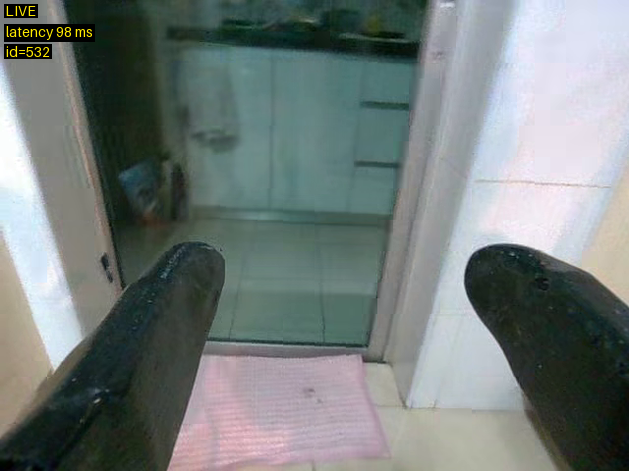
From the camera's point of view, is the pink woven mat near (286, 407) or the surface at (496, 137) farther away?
pink woven mat near (286, 407)

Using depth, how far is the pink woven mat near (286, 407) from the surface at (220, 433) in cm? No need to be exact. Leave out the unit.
15

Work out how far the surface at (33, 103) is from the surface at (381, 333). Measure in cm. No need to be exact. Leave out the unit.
83

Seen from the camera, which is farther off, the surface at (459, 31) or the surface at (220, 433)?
surface at (220, 433)

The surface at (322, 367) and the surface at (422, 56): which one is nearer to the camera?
surface at (422, 56)

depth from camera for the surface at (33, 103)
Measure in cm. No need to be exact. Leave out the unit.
61

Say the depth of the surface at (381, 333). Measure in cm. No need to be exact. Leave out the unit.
97

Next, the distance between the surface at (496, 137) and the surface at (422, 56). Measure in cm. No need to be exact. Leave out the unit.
23

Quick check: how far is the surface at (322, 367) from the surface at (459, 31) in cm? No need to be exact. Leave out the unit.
78

